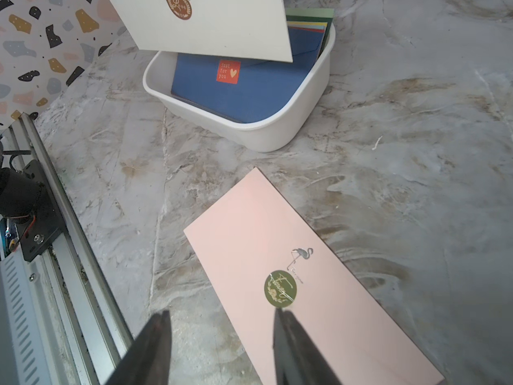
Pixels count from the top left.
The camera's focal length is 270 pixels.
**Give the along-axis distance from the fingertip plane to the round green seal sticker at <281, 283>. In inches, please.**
4.6

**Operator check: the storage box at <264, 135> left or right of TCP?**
right

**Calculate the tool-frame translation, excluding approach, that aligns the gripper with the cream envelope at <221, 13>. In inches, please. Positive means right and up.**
[-0.1, 3.7]

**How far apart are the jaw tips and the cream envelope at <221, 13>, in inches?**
9.5

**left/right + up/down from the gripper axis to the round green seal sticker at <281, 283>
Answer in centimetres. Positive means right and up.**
[5.2, -11.1]

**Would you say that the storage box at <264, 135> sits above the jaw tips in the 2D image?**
yes

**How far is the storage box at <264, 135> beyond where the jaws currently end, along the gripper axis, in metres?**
0.205

